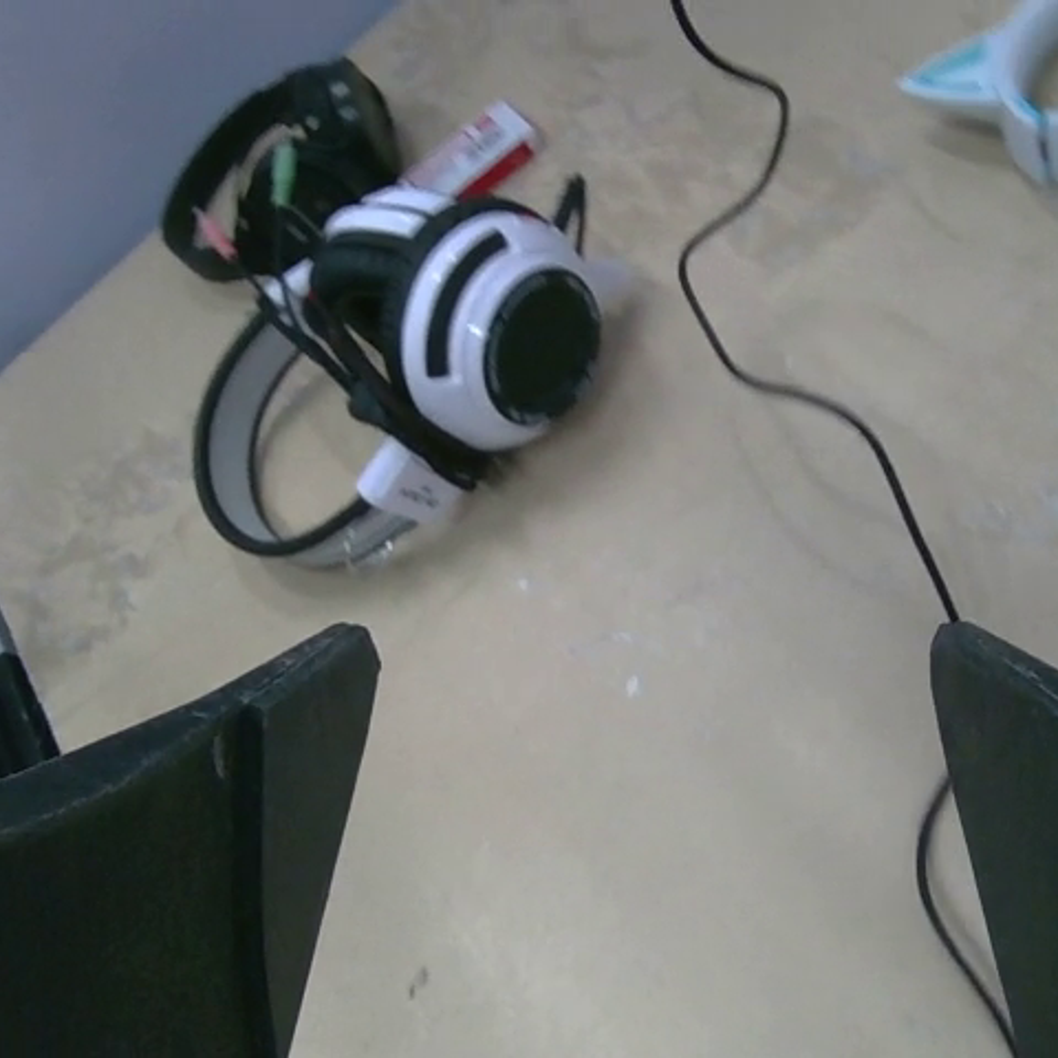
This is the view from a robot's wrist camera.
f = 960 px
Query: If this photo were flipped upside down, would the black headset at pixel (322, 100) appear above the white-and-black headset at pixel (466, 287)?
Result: no
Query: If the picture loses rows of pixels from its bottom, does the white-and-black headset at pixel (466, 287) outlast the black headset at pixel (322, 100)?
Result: no
